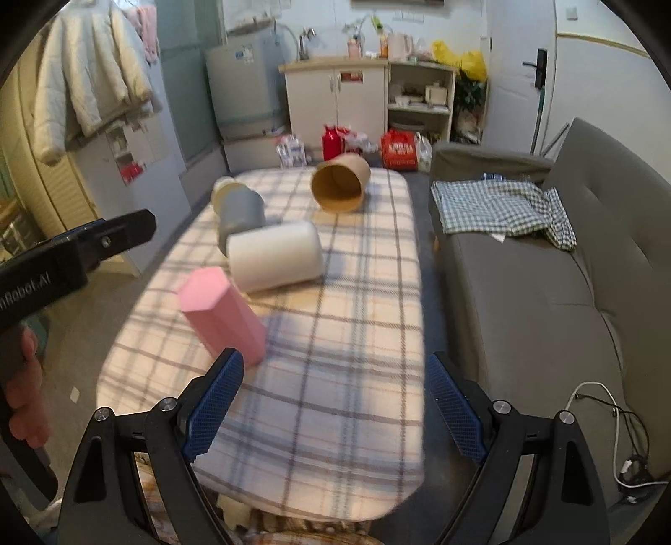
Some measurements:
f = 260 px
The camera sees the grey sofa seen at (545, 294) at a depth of 51.5 cm.
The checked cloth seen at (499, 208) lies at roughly 70.5 cm from the camera.
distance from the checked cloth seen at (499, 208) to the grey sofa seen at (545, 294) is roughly 33.5 cm
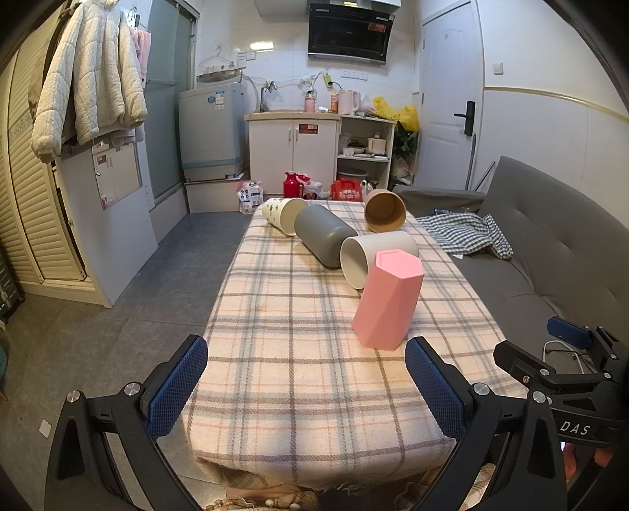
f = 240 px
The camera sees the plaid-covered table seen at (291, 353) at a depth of 24.2 cm.
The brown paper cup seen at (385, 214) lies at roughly 52.7 cm from the camera.
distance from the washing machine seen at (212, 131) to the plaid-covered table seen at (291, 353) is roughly 186.4 cm
